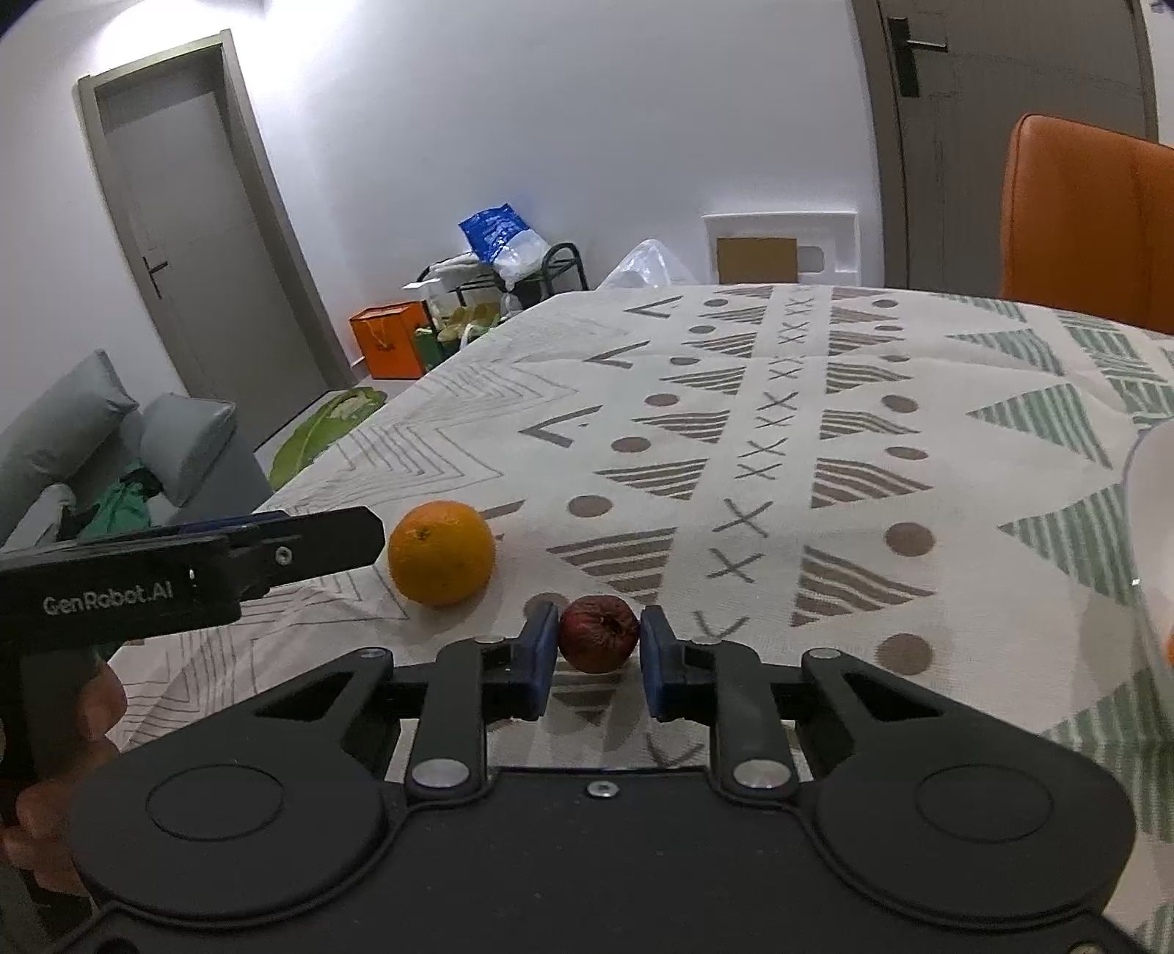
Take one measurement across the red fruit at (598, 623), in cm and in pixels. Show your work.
True span ≈ 1.9 cm
Edge pixels: (598, 596), (598, 673)
Apparent span = 673 − 596 = 77 px
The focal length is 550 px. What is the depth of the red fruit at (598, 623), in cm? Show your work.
Distance = focal length × true span ÷ apparent span = 550 × 1.9 ÷ 77 = 13.6 cm
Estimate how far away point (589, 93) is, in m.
1.38
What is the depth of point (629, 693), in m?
0.16
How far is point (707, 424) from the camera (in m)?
0.26
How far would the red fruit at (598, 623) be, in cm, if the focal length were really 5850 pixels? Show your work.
Distance = focal length × true span ÷ apparent span = 5850 × 1.9 ÷ 77 = 144.4 cm
